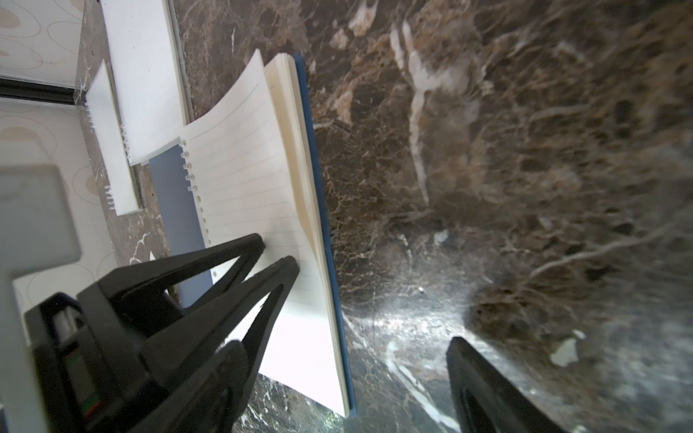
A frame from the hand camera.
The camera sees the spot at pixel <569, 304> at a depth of 3.2 inches.
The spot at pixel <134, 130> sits 12.8 inches from the camera.
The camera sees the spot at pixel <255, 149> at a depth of 6.6 inches.
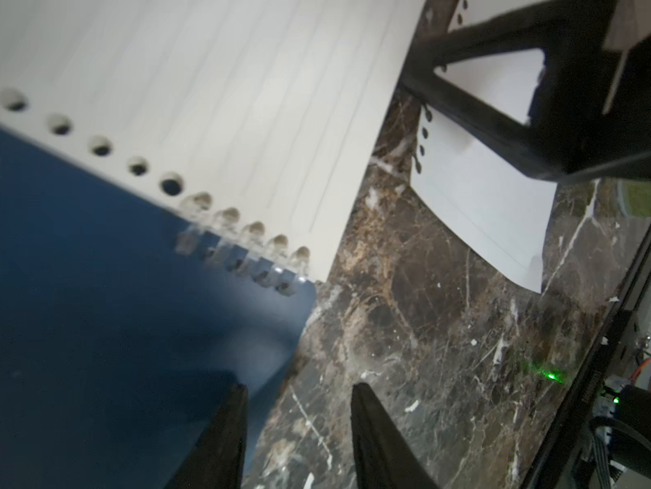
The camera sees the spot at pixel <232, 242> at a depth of 3.6 inches.
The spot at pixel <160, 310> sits 3.2 inches from the camera.
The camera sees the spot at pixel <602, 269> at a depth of 11.2 inches.
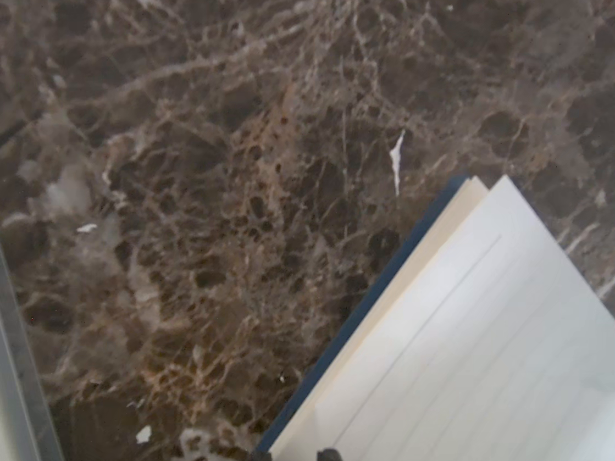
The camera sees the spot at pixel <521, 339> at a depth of 4.8 inches.
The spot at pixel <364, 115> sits 4.5 inches from the camera.
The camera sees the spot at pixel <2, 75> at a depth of 3.5 inches.
